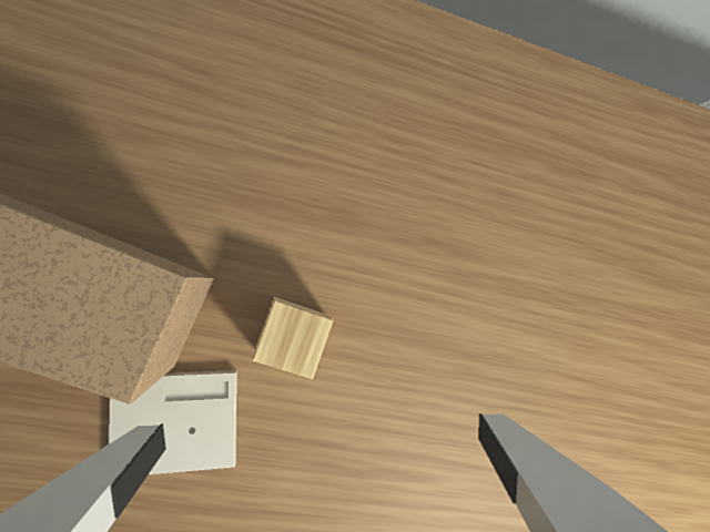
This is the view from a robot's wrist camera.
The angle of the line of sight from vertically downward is 12 degrees.
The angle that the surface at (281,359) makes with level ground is 0 degrees.
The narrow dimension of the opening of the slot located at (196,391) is 1.3 cm.
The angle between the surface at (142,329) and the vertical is 90 degrees.
